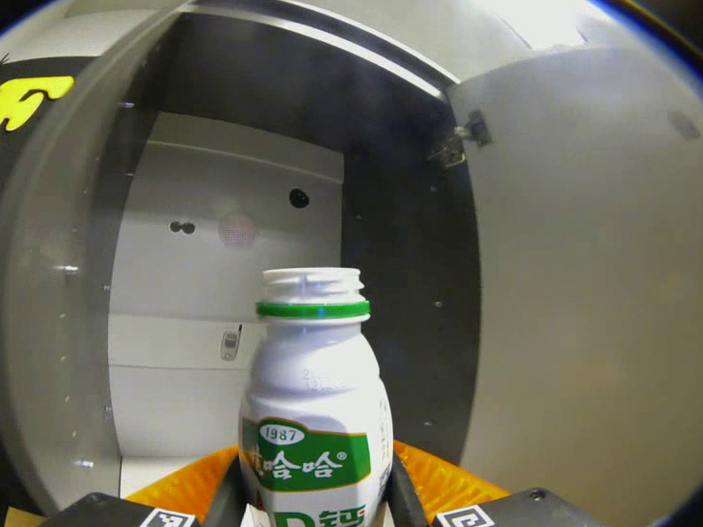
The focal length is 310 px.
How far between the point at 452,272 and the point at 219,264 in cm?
31.1

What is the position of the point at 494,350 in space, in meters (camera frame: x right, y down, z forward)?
(0.141, 0.089, 0.261)

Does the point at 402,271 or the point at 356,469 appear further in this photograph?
the point at 402,271

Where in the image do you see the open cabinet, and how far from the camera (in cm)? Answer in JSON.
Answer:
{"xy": [220, 267], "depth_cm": 40.7}

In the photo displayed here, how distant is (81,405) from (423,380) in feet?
1.17

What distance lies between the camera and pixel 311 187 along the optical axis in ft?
1.74

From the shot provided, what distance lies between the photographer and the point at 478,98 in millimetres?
304

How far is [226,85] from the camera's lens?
340 mm

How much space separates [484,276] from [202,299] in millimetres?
354

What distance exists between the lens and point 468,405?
0.27 meters

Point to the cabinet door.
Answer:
(612, 286)

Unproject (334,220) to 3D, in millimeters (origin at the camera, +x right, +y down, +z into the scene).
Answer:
(-30, -88, 543)

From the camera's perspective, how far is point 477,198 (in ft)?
1.00

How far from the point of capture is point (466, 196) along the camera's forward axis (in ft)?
1.06

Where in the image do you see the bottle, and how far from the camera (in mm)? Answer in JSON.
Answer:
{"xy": [316, 429], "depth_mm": 76}

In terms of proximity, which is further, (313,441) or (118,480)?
(118,480)

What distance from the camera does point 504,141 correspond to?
0.28m

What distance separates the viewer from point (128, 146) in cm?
26.0

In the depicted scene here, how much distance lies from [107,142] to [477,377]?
16.38 inches
